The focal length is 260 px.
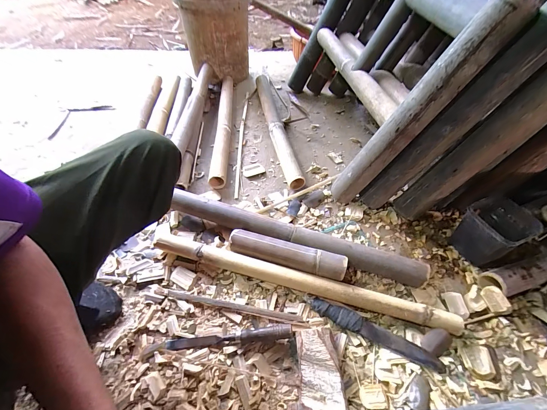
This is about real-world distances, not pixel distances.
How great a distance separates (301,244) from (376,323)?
8.76 inches

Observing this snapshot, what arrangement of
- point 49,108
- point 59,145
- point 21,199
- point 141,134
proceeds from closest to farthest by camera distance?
point 21,199, point 141,134, point 59,145, point 49,108

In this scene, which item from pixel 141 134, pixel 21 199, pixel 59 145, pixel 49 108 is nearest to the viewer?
pixel 21 199

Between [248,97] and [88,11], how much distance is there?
2002 mm

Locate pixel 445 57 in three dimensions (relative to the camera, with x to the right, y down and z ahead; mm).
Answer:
(320, -275, 488)

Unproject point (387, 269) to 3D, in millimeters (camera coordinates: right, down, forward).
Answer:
(249, 141, 570)

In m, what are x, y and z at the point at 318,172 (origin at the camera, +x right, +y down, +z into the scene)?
(0.141, -0.102, 0.816)

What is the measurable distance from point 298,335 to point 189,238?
0.340m

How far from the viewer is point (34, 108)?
3.384ft

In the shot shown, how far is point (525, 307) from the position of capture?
553mm

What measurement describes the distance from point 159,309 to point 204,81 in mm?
801

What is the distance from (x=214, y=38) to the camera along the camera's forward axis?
3.333 ft

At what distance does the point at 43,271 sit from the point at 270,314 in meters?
0.383

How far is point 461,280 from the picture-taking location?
0.599 meters

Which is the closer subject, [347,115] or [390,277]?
[390,277]

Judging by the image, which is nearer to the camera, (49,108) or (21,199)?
(21,199)

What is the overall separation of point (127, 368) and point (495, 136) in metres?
0.837

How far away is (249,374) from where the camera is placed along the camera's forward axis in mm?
474

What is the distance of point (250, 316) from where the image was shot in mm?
539

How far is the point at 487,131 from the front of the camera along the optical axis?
20.82 inches

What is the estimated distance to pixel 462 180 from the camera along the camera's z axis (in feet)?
1.917

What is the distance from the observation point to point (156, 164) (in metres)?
0.411
